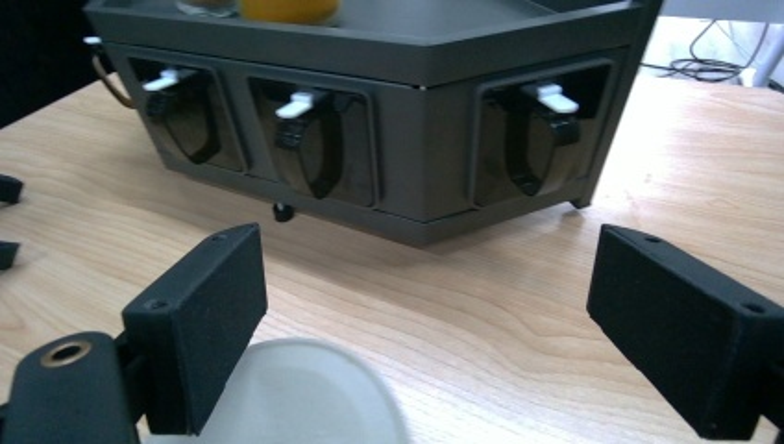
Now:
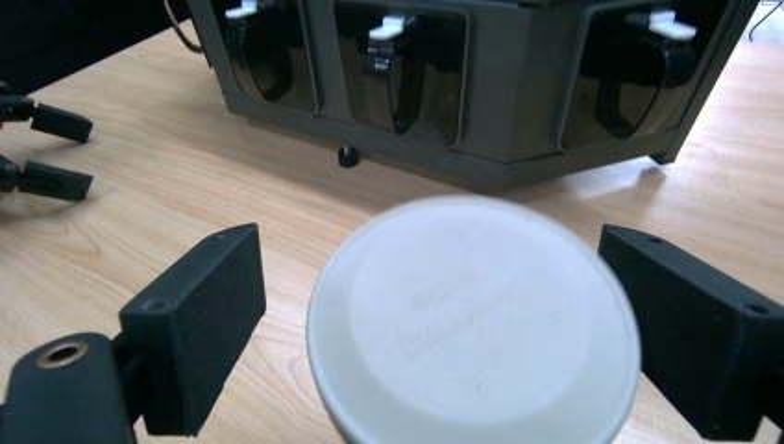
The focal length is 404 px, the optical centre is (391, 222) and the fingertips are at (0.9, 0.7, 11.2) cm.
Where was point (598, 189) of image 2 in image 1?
[521, 236]
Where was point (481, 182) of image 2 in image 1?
[405, 237]
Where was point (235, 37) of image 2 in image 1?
[156, 107]
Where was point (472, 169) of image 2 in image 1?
[395, 226]
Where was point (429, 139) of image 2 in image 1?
[351, 200]
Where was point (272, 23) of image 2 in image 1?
[195, 90]
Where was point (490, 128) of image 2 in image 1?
[405, 192]
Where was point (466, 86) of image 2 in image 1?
[377, 155]
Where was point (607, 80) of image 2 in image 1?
[512, 142]
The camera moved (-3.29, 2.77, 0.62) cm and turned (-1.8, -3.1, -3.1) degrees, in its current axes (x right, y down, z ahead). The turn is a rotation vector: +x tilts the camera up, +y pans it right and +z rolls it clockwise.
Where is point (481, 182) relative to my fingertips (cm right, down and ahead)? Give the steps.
Match in image 1: (405, 237)
Lens distortion: small
Corrected for the turn = (405, 237) rotated by (1.8, 3.1, 3.1) degrees = (426, 226)
Shift in x = 426 − 481 = -55 px
Pixels from centre = 426 − 391 = 35 px
Depth = (focal length × move right − pixels from centre × move ahead) ÷ shift = (404 × (-3.29) − 35 × 0.62) ÷ (-55) = (-1329.16 − 21.7) ÷ (-55) = -1350.86 ÷ (-55) = 24.6 cm
Right of the camera = (x − centre x) × depth ÷ focal length = (481 − 391) × 24.6 ÷ 404 = 5.5 cm
Down from the camera = (y − centre y) × depth ÷ focal length = (182 − 222) × 24.6 ÷ 404 = -2.4 cm
Offset = (right, down, depth) − fingertips = (5.5, -2.4, 24.6) − (0.9, 0.7, 11.2) = (4.6, -3.1, 13.4) cm
Is that point where the fingertips would close? no
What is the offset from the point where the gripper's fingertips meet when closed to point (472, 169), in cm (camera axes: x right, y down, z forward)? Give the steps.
Match in image 1: (395, 226)
Lens distortion: small
Corrected for the turn = (395, 226) rotated by (1.8, 3.1, 3.1) degrees = (417, 214)
Shift in x = 417 − 472 = -55 px
Pixels from centre = 417 − 391 = 26 px
Depth = (focal length × move right − pixels from centre × move ahead) ÷ shift = (404 × (-3.29) − 26 × 0.62) ÷ (-55) = (-1329.16 − 16.12) ÷ (-55) = -1345.28 ÷ (-55) = 24.5 cm
Right of the camera = (x − centre x) × depth ÷ focal length = (472 − 391) × 24.5 ÷ 404 = 4.9 cm
Down from the camera = (y − centre y) × depth ÷ focal length = (169 − 222) × 24.5 ÷ 404 = -3.2 cm
Offset = (right, down, depth) − fingertips = (4.9, -3.2, 24.5) − (0.9, 0.7, 11.2) = (4.0, -3.9, 13.3) cm
Is that point where the fingertips would close? no
